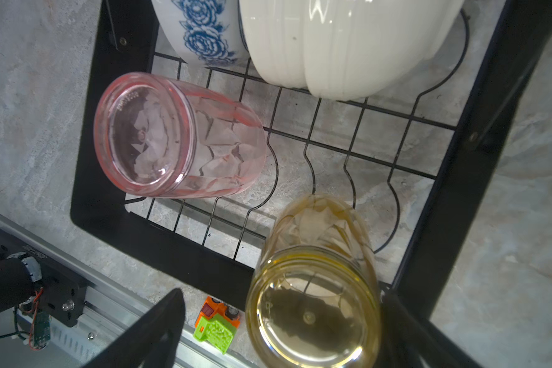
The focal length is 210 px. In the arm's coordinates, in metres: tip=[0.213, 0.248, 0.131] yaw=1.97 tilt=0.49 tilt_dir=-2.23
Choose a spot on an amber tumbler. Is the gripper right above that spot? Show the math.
Amber tumbler: pixel (312, 315)
Spot straight below the gripper: (280, 300)
Gap right in the image ≈ 0.015 m
Gap up in the image ≈ 0.000 m
Image right, in the arm's axes = (cos(yaw), sin(yaw)) = (cos(1.97), sin(1.97)) = (-0.389, 0.921)
Image up, in the arm's axes = (-sin(yaw), cos(yaw)) = (-0.921, -0.389)
Move = gap right * image right + gap up * image up = 0.015 * (-0.389, 0.921) + 0.000 * (-0.921, -0.389) = (-0.006, 0.014) m
Goal = tip + move = (0.213, 0.248) + (-0.006, 0.014) = (0.207, 0.262) m
Distance to move = sqrt((-0.006)^2 + 0.014^2) = 0.015 m
Lined up (within 0.02 m)? 0.015 < 0.02, so yes
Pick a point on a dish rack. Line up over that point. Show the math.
Dish rack: pixel (453, 189)
Spot straight below the gripper: (280, 300)
Gap right in the image ≈ 0.099 m
Gap up in the image ≈ 0.043 m
Image right, in the arm's axes = (cos(yaw), sin(yaw)) = (cos(1.97), sin(1.97)) = (-0.389, 0.921)
Image up, in the arm's axes = (-sin(yaw), cos(yaw)) = (-0.921, -0.389)
Move = gap right * image right + gap up * image up = 0.099 * (-0.389, 0.921) + 0.043 * (-0.921, -0.389) = (-0.078, 0.074) m
Goal = tip + move = (0.213, 0.248) + (-0.078, 0.074) = (0.135, 0.322) m
Distance to move = sqrt((-0.078)^2 + 0.074^2) = 0.108 m
Already lined up (within 0.02 m)? 0.108 >= 0.02, so no
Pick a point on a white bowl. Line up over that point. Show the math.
White bowl: pixel (339, 43)
Spot straight below the gripper: (280, 300)
Gap right in the image ≈ 0.025 m
Gap up in the image ≈ 0.111 m
Image right, in the arm's axes = (cos(yaw), sin(yaw)) = (cos(1.97), sin(1.97)) = (-0.389, 0.921)
Image up, in the arm's axes = (-sin(yaw), cos(yaw)) = (-0.921, -0.389)
Move = gap right * image right + gap up * image up = 0.025 * (-0.389, 0.921) + 0.111 * (-0.921, -0.389) = (-0.112, -0.020) m
Goal = tip + move = (0.213, 0.248) + (-0.112, -0.020) = (0.101, 0.228) m
Distance to move = sqrt((-0.112)^2 + (-0.020)^2) = 0.114 m
Already lined up (within 0.02 m)? 0.114 >= 0.02, so no
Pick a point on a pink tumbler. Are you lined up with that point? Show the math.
Pink tumbler: pixel (145, 129)
Spot straight below the gripper: (280, 300)
Gap right in the image ≈ -0.078 m
Gap up in the image ≈ 0.076 m
Image right, in the arm's axes = (cos(yaw), sin(yaw)) = (cos(1.97), sin(1.97)) = (-0.389, 0.921)
Image up, in the arm's axes = (-sin(yaw), cos(yaw)) = (-0.921, -0.389)
Move = gap right * image right + gap up * image up = -0.078 * (-0.389, 0.921) + 0.076 * (-0.921, -0.389) = (-0.040, -0.101) m
Goal = tip + move = (0.213, 0.248) + (-0.040, -0.101) = (0.173, 0.147) m
Distance to move = sqrt((-0.040)^2 + (-0.101)^2) = 0.109 m
Lined up (within 0.02 m)? 0.109 >= 0.02, so no
